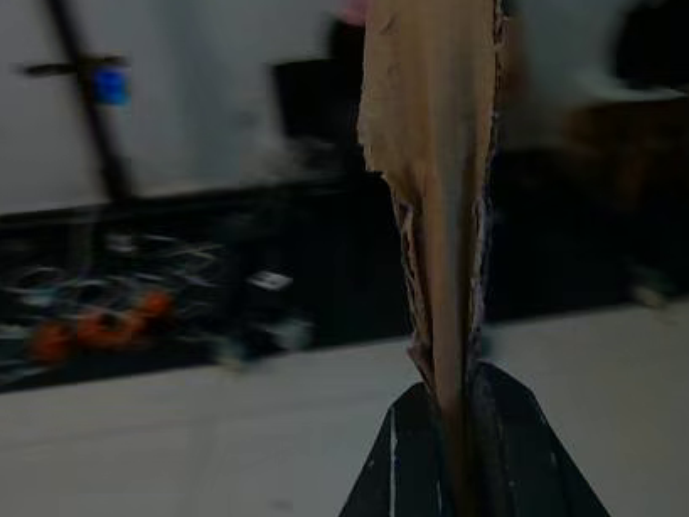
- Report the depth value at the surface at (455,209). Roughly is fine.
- Roughly 4 inches
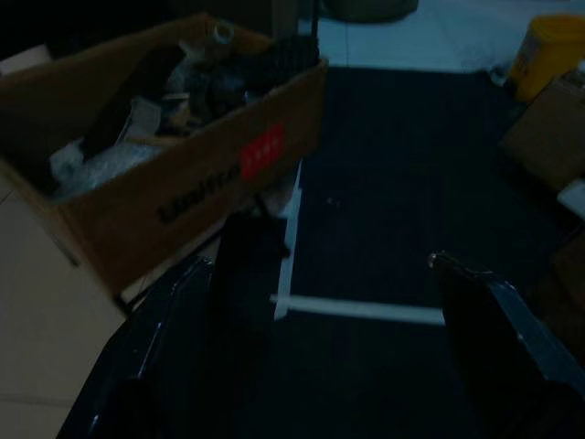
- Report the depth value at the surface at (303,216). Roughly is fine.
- Roughly 45 inches
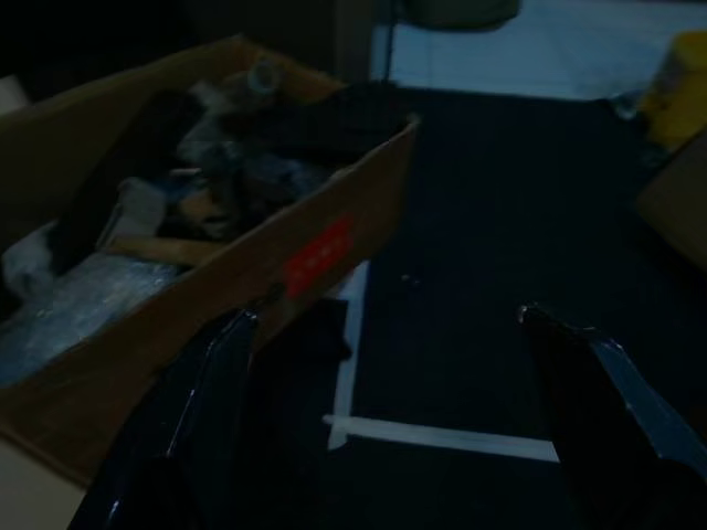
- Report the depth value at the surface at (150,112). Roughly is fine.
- Roughly 21 inches
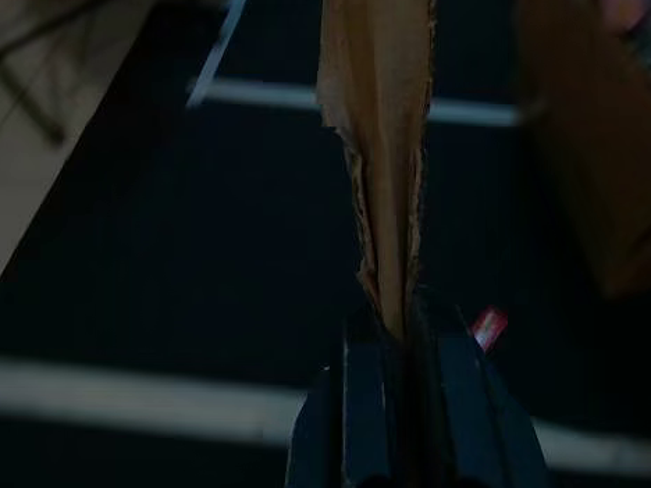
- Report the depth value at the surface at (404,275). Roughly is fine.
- Roughly 4 inches
